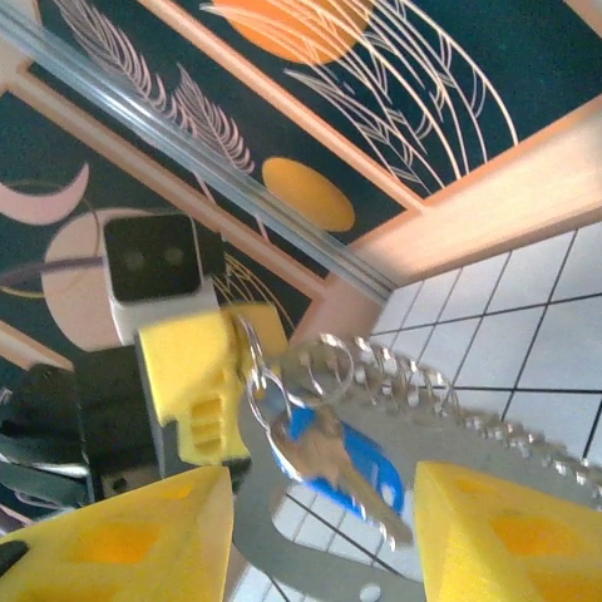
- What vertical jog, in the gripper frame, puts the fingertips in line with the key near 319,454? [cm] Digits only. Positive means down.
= 2.7
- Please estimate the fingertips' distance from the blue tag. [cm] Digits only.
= 5.7
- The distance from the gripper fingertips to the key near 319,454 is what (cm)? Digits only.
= 4.6
